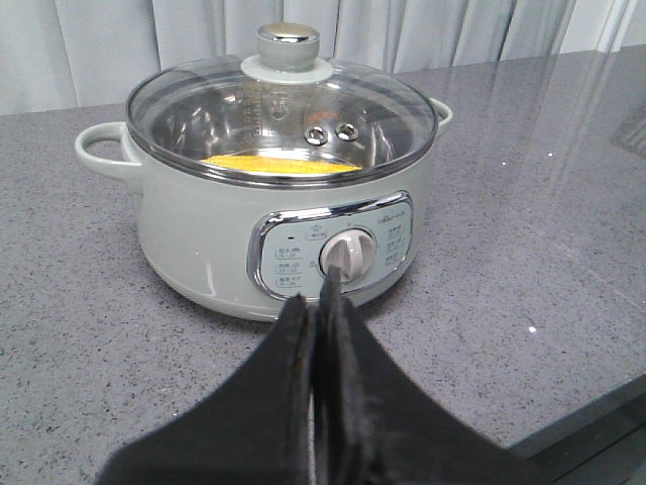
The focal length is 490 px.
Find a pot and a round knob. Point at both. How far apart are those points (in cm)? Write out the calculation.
Pot: pixel (240, 236), depth ≈ 31.6 cm
Round knob: pixel (348, 252), depth ≈ 31.6 cm
Offset in the image plane ≈ 7.0 cm
Depth offset = 31.6 − 31.6 = 0.0 cm
Total distance = √(offset in the image plane² + depth offset²) = √(7.0² + 0.0²) = 7.0 cm
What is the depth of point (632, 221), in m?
0.538
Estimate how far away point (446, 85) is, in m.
0.872
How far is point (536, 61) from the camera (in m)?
1.029
